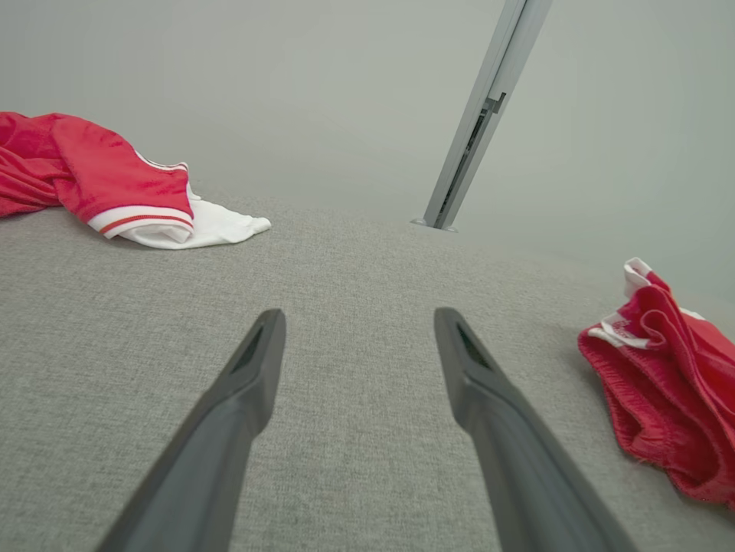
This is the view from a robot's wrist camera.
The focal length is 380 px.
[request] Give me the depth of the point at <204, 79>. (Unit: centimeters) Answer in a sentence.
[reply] The distance between the lens and the point at <204, 79> is 65.0 centimetres.
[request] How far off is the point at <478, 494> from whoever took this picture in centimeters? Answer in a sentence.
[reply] From the viewpoint of this photo, the point at <478, 494> is 17.1 centimetres away.
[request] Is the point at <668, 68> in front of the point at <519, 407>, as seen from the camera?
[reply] No.
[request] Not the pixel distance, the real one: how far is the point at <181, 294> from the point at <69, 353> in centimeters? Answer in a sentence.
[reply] In the real scene, the point at <181, 294> and the point at <69, 353> are separated by 6.6 centimetres, point to point.
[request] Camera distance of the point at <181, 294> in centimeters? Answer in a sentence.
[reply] The z-distance from the camera to the point at <181, 294> is 23.1 centimetres.
